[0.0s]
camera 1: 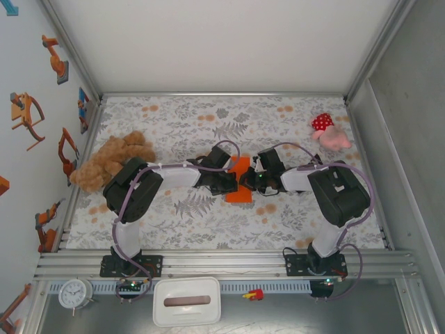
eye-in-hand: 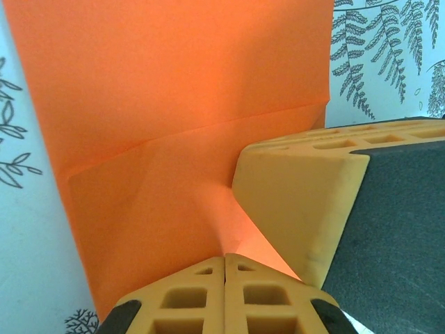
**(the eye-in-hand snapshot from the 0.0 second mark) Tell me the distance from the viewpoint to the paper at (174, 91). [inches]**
2.8 inches

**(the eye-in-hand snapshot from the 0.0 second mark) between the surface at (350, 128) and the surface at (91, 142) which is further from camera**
The surface at (350, 128)

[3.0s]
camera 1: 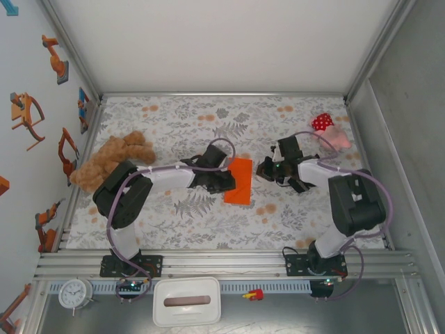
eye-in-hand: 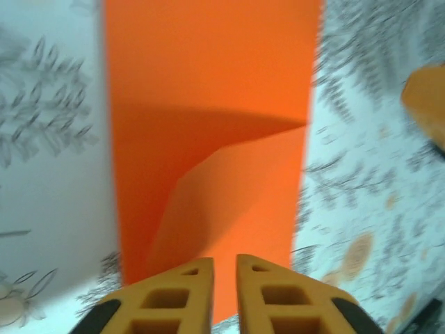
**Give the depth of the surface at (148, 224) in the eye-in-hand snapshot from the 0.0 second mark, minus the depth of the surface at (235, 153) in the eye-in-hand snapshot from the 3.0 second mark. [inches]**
-1.5 inches

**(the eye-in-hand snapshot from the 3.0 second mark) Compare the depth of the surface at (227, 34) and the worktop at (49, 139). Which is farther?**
The surface at (227, 34)

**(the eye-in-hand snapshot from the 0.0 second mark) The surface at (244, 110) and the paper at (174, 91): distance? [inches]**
1.0 inches

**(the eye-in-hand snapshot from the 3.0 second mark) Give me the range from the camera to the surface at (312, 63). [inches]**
5.1 inches

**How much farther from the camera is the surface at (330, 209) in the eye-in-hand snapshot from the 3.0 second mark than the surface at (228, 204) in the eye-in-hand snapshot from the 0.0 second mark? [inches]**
3.1 inches

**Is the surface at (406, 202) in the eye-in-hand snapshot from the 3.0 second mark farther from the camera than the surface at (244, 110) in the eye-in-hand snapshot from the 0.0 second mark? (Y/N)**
Y

